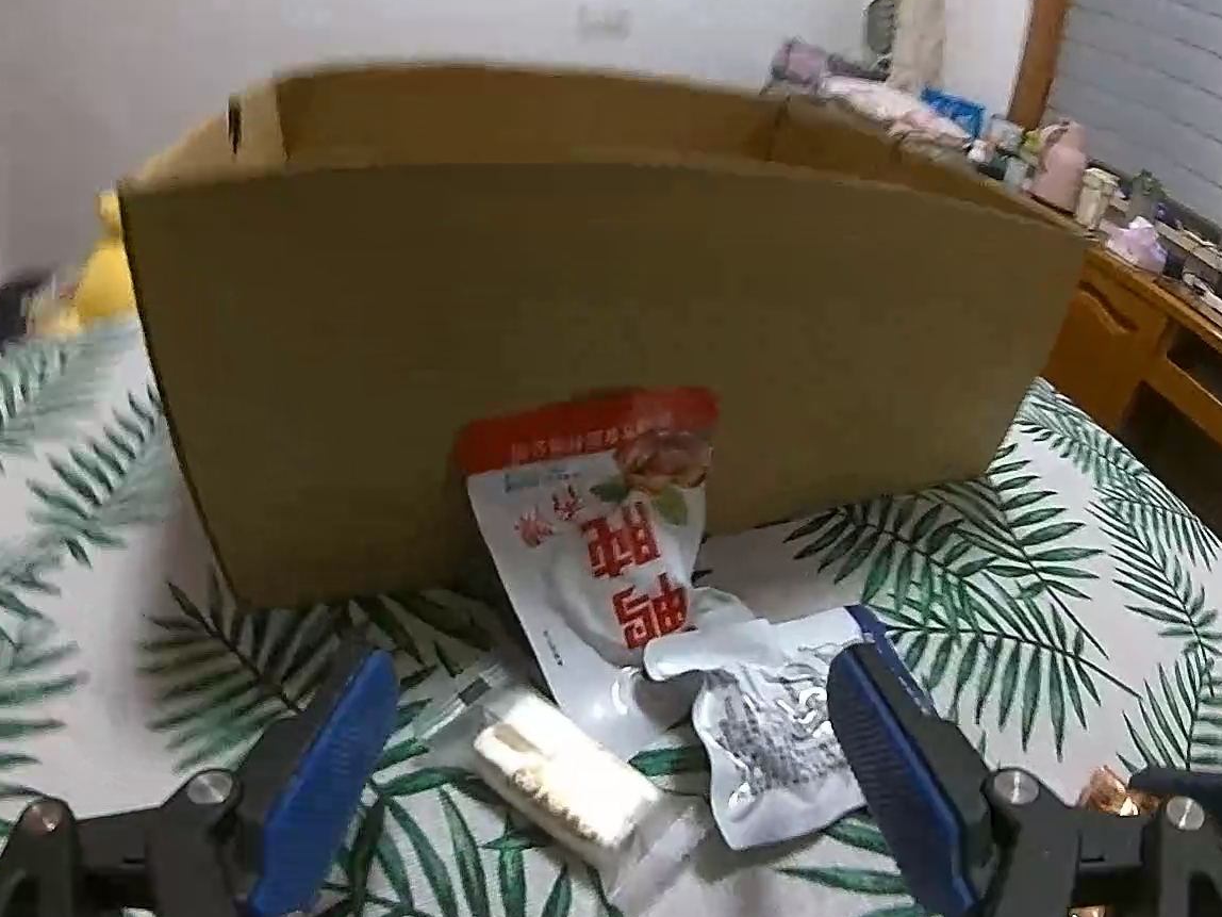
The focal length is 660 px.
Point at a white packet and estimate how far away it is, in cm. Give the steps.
Location: (589, 494)
Edge pixels: (579, 400), (654, 739)
Apparent size = sqrt((654 - 579)**2 + (739 - 400)**2) = 347 px
Real size ~ 8.9 cm
Depth = focal length * real size / apparent size = 660 * 8.9 / 347 = 16.9 cm
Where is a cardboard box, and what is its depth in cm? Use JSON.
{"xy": [369, 263], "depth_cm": 11.5}
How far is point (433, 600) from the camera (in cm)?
18.4
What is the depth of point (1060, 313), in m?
0.215
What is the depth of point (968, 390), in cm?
22.1
